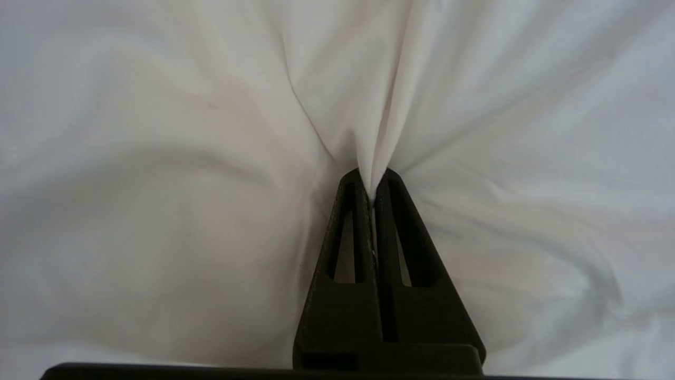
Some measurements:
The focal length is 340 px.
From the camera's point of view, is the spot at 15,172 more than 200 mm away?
No.
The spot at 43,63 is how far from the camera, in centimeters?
13.6 cm.
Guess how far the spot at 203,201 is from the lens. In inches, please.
The depth is 5.8 in.
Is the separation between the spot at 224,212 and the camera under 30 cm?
Yes.
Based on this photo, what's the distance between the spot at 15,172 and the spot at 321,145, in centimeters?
The distance is about 12.6 cm.
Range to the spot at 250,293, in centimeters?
14.9 cm from the camera.
